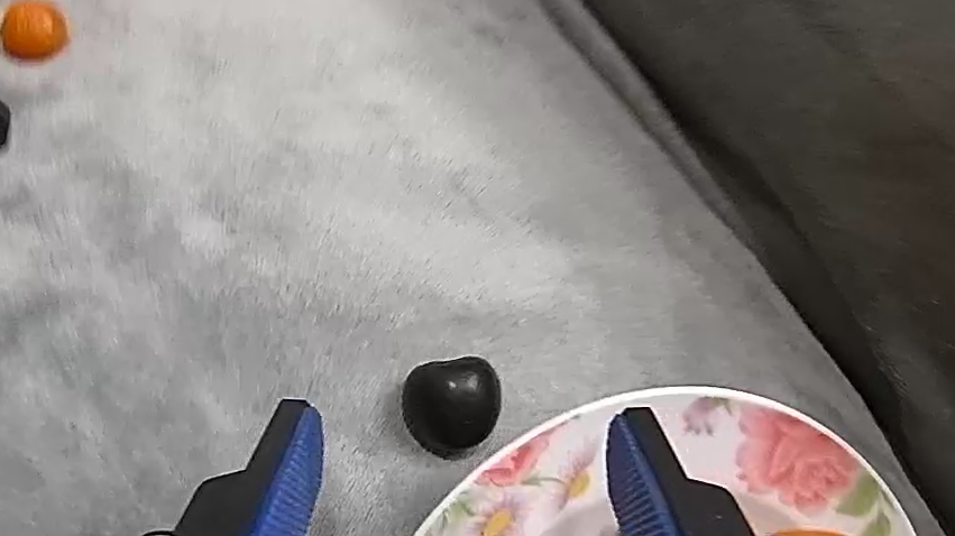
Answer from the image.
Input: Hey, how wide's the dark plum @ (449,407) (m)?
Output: 0.027 meters
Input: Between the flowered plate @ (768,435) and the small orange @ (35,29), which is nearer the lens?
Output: The flowered plate
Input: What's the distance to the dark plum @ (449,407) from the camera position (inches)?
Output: 7.0 inches
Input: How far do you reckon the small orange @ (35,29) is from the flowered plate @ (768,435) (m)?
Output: 0.288 meters
